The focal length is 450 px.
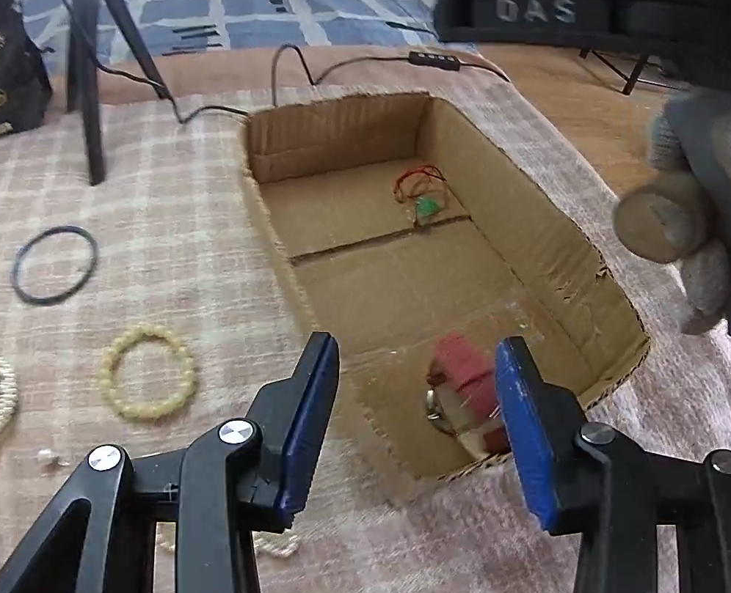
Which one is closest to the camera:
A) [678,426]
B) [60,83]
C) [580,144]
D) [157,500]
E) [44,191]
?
[157,500]

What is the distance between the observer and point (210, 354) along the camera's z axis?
248 mm

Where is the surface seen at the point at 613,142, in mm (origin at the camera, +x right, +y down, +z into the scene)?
(740, -448, 1154)

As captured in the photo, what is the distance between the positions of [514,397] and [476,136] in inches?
10.54

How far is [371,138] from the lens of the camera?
0.346 m

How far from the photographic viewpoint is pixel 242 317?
0.267m

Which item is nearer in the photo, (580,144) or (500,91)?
(500,91)

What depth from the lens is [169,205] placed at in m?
0.310

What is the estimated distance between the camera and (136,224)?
294mm

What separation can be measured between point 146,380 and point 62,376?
0.056 meters

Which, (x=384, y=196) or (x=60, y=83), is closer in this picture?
(x=384, y=196)

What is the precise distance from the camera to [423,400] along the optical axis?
9.74 inches

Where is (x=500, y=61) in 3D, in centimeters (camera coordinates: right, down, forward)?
(45.7, -80.4, 136.1)

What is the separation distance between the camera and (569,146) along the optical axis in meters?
0.427

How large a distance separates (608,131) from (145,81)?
1.301 metres

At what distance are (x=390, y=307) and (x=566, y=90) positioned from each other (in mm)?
1424

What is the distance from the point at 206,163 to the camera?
342 millimetres

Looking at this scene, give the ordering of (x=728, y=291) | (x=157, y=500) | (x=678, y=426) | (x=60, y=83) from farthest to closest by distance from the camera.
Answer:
(x=60, y=83), (x=678, y=426), (x=728, y=291), (x=157, y=500)

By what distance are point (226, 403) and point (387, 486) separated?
0.094 meters

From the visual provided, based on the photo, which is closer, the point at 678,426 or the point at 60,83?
the point at 678,426

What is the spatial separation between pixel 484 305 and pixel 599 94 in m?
1.504

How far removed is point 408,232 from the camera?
1.055 feet

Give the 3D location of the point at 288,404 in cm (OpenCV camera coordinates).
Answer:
(-1.6, 2.3, 9.2)
